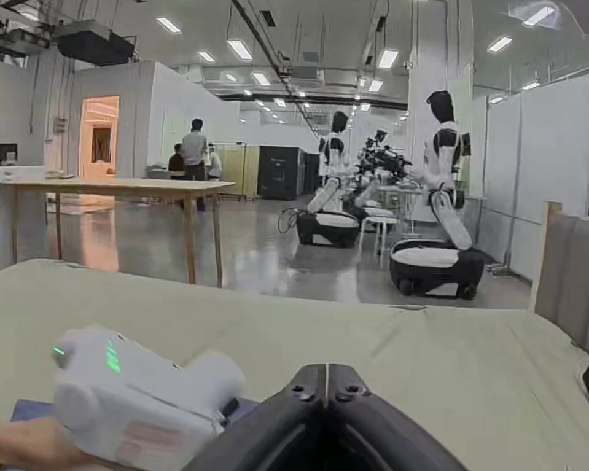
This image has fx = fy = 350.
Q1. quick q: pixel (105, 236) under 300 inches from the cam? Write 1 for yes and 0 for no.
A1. 1

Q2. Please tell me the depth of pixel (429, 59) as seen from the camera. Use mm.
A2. 5236 millimetres

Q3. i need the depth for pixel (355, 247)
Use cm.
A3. 397.8 centimetres

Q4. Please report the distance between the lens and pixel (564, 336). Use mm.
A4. 744 millimetres

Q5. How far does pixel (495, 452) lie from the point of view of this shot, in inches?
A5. 16.4 inches

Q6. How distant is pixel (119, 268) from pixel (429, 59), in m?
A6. 5.634 metres

